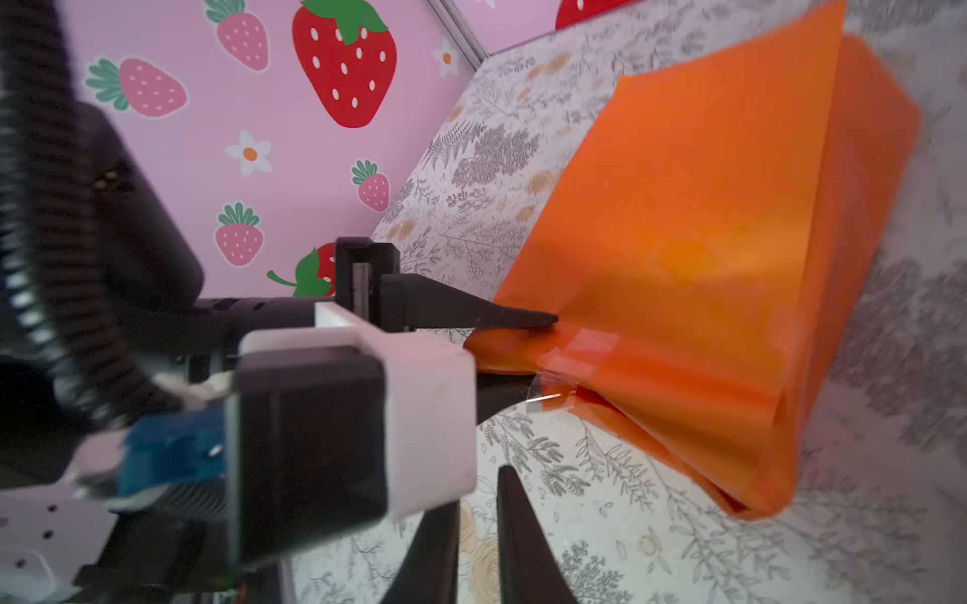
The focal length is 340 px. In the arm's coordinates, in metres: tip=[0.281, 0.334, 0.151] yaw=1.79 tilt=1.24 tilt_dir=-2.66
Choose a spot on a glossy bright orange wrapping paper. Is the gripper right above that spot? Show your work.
Glossy bright orange wrapping paper: at (696, 256)
Spot straight below the gripper: (479, 489)
Offset right in the image ~ 0.076 m
Offset up in the image ~ 0.083 m
Image right, in the arm's axes = (cos(yaw), sin(yaw)) = (cos(1.79), sin(1.79)) = (-0.217, 0.976)
Image up, in the arm's axes = (-sin(yaw), cos(yaw)) = (-0.976, -0.217)
Move = offset right * image right + offset up * image up = 0.076 * (-0.217, 0.976) + 0.083 * (-0.976, -0.217) = (-0.098, 0.056) m
New position = tip + move = (0.281, 0.334) + (-0.098, 0.056) = (0.183, 0.390) m
Distance to move = sqrt((-0.098)**2 + 0.056**2) = 0.113 m
Lined up (within 0.02 m)? 0.113 >= 0.02, so no
